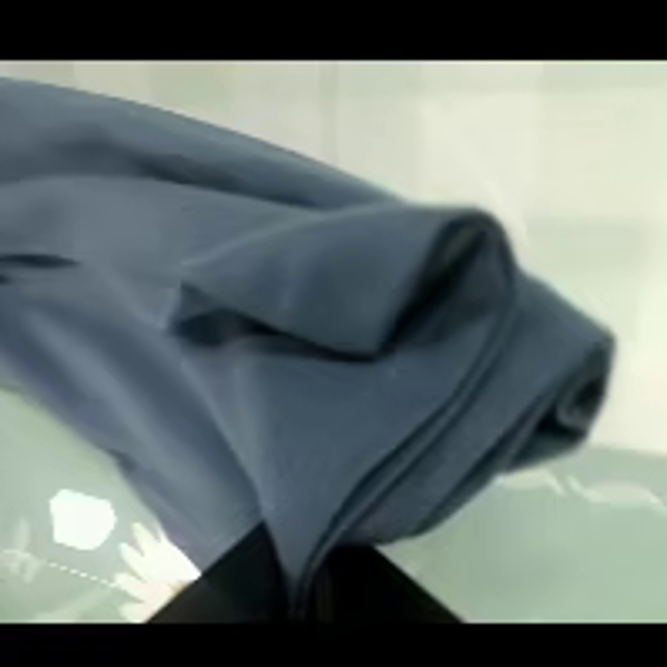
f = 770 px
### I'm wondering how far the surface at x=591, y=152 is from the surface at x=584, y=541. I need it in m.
0.149 m

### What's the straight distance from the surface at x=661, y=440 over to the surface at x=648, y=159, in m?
0.098 m

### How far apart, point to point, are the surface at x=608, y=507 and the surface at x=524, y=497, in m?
0.031 m

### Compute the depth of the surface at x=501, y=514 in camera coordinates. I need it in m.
0.317 m

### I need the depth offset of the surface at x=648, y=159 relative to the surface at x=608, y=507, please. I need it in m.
-0.045 m

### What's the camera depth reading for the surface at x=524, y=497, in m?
0.310 m

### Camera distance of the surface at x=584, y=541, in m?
0.305 m

